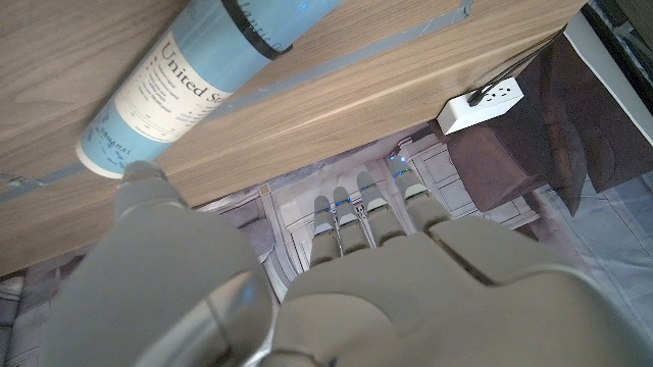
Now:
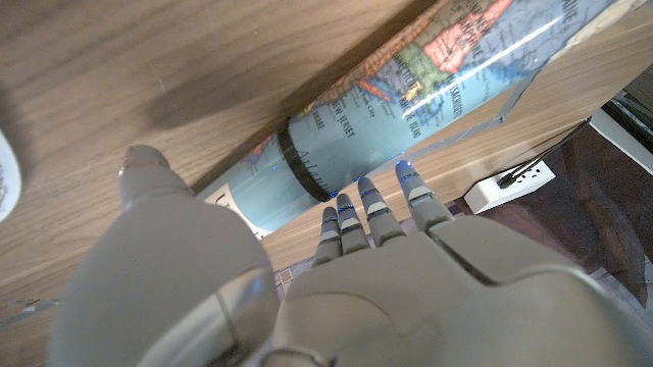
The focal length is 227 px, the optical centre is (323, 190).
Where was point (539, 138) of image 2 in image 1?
[511, 48]
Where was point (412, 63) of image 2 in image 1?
out of view
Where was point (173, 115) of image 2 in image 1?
out of view
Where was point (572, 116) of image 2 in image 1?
[546, 22]
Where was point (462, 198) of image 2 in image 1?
[435, 119]
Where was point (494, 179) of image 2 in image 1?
[465, 97]
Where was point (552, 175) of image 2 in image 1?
[521, 95]
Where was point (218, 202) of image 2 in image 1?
[166, 52]
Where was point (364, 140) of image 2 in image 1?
out of view
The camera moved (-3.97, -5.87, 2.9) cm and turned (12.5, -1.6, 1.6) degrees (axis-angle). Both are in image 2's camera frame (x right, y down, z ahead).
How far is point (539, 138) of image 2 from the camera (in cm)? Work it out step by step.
Match in image 1: (511, 48)
Lens distortion: small, but non-square pixels can throw off triangulation
Estimated depth ≈ 36.5 cm
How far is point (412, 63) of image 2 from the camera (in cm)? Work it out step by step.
Match in image 1: out of view, so can't triangulate
Estimated depth ≈ 11.3 cm
